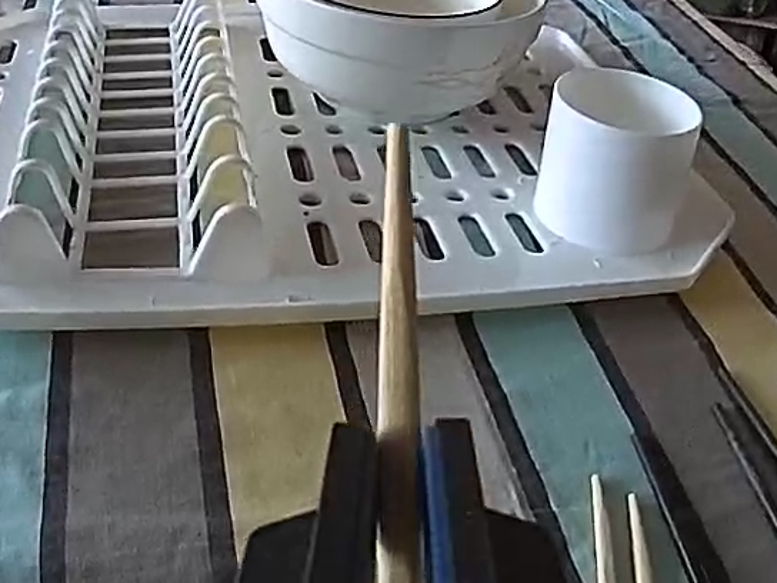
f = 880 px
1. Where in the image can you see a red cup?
Not in the image
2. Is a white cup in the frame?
Yes
